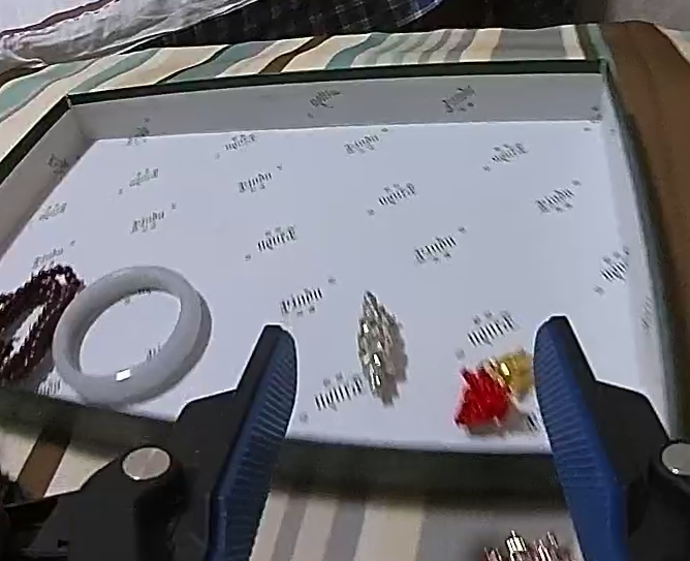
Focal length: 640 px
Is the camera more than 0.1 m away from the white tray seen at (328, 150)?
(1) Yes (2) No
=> 1
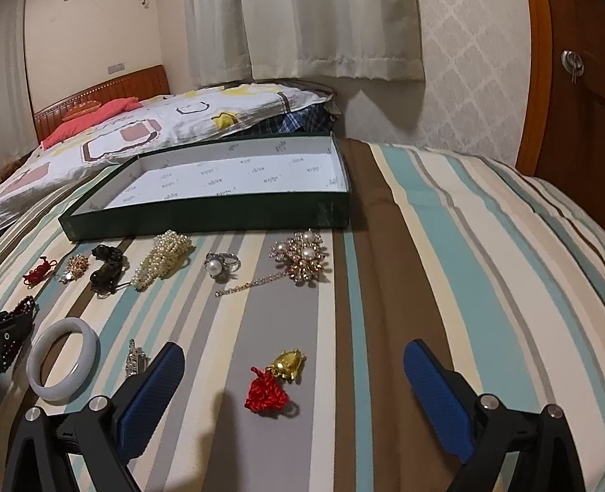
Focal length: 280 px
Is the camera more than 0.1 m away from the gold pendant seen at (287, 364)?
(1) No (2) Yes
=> 2
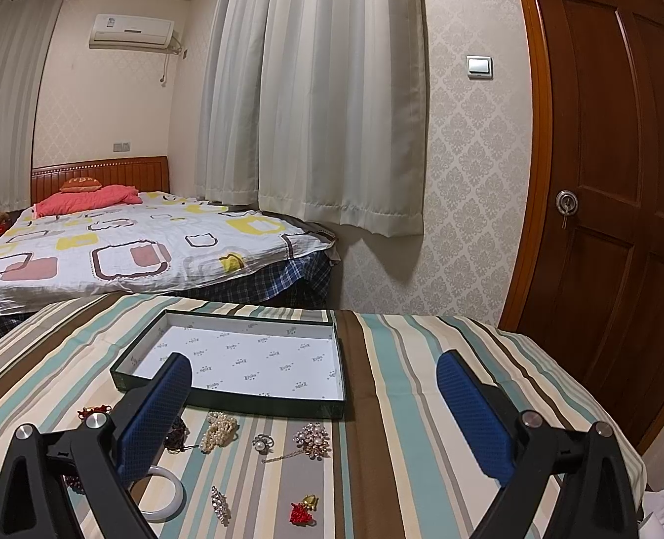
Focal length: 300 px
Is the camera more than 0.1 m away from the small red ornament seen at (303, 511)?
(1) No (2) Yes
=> 2
